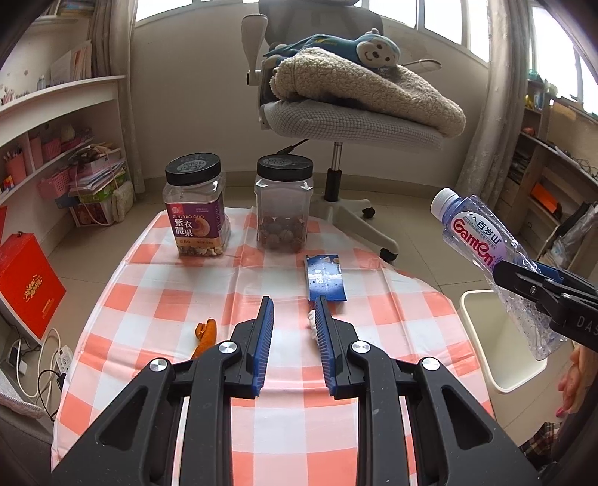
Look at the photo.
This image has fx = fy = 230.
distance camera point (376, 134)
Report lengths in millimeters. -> 409 mm.
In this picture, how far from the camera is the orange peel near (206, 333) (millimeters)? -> 259 mm.
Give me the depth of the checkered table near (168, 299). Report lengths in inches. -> 12.5 in.
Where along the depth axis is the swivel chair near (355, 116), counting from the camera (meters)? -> 0.394 m.
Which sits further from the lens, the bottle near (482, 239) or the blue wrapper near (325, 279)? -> The blue wrapper.
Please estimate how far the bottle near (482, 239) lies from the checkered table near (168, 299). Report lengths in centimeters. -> 39.8 cm.
